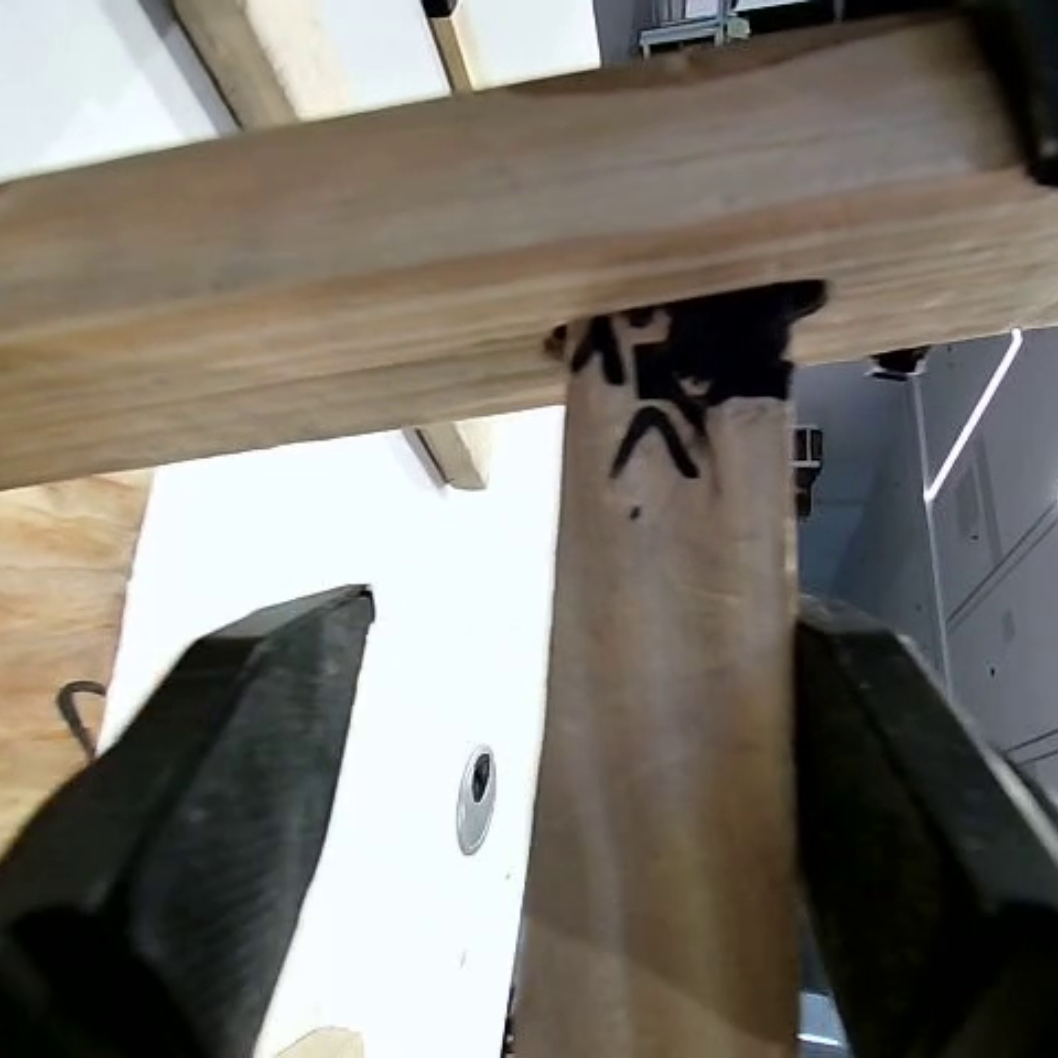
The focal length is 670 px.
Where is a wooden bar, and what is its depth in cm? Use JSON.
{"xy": [358, 274], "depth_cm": 7.0}
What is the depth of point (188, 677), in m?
0.068
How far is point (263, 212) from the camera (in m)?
0.072
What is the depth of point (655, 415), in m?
0.076
